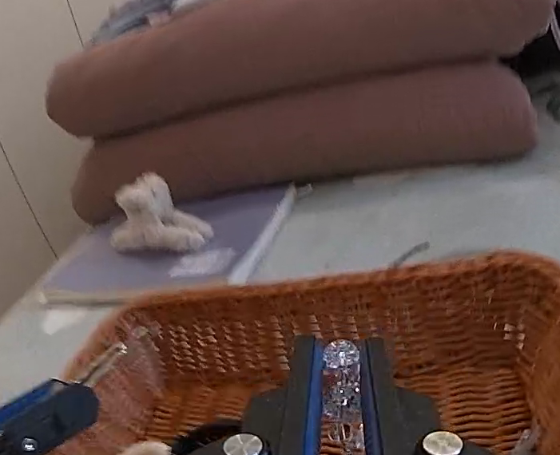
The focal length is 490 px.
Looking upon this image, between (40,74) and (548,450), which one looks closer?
(548,450)

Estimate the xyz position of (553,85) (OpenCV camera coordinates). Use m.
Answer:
(0.410, -0.220, 0.639)

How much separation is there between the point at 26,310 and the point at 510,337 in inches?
20.18

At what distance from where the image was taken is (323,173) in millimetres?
541

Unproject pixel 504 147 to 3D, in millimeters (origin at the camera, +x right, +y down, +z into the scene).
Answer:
(230, -84, 465)

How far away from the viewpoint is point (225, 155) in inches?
21.75

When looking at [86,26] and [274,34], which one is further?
[86,26]

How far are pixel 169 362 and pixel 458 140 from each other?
1.152 feet

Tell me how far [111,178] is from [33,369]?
28.5 centimetres

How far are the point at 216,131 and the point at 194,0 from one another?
6.65 inches

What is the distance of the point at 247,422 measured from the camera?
0.303 ft

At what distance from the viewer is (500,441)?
0.20 m

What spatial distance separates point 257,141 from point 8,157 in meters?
1.03

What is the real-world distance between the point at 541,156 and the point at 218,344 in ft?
1.24

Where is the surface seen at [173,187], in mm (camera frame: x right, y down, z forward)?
(-129, -48, 585)

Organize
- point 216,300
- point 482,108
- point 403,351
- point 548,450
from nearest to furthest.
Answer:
1. point 548,450
2. point 403,351
3. point 216,300
4. point 482,108

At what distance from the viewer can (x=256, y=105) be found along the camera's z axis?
1.765 feet

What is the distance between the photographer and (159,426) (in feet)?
0.94

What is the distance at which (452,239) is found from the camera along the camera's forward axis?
38.7cm

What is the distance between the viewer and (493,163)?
48.0 centimetres

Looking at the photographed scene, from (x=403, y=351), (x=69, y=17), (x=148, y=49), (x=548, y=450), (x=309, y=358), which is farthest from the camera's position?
(x=69, y=17)

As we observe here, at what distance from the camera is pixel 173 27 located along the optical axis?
53.8 centimetres

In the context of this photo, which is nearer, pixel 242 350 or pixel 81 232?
pixel 242 350
